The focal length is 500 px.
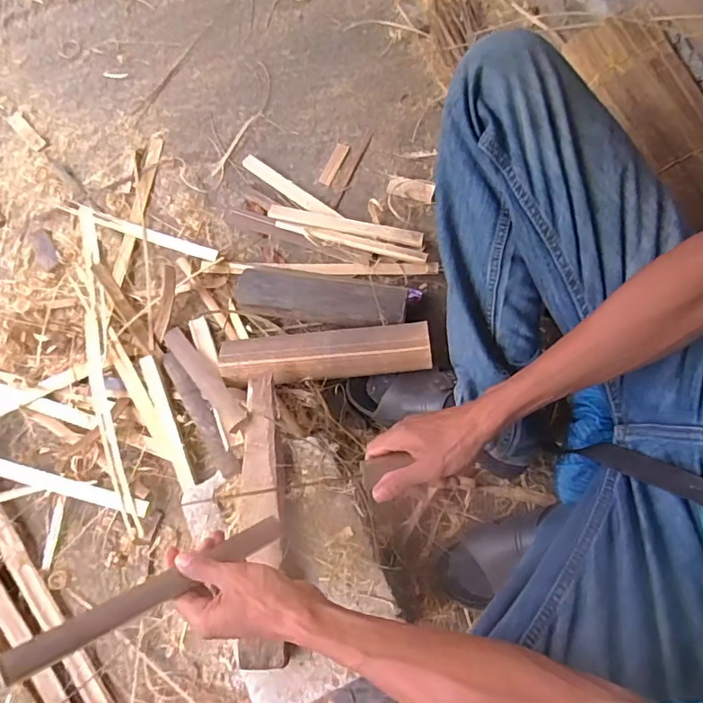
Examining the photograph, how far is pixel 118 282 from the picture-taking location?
813 millimetres

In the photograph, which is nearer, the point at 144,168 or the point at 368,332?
the point at 368,332

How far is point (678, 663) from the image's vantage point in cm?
36.1

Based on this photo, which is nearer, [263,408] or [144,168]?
[263,408]

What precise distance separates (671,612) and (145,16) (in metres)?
1.14

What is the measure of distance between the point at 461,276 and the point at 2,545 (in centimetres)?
72.6

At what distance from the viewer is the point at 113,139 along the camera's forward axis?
2.887 feet

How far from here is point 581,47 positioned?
0.66m

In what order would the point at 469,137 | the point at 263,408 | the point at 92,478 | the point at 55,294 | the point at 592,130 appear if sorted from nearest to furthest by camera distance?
the point at 592,130
the point at 469,137
the point at 263,408
the point at 92,478
the point at 55,294

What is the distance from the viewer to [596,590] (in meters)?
0.40

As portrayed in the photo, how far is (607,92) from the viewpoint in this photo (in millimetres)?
658

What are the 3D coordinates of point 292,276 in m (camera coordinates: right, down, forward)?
(-0.082, -0.109, 0.737)

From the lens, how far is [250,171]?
82.3 centimetres

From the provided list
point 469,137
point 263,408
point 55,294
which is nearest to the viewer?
point 469,137

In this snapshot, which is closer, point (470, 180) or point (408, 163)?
point (470, 180)

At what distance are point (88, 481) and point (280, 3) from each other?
83.9 cm

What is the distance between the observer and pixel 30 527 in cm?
75.0

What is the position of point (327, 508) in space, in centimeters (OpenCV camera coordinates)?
(-2.7, 19.0, 61.7)

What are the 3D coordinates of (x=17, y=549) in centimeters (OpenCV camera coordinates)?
(-45.9, 27.5, 74.1)

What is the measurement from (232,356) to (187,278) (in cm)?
18.8

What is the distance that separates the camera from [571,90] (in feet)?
1.45

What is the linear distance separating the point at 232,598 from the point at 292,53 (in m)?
0.84

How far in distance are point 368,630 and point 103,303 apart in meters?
0.63
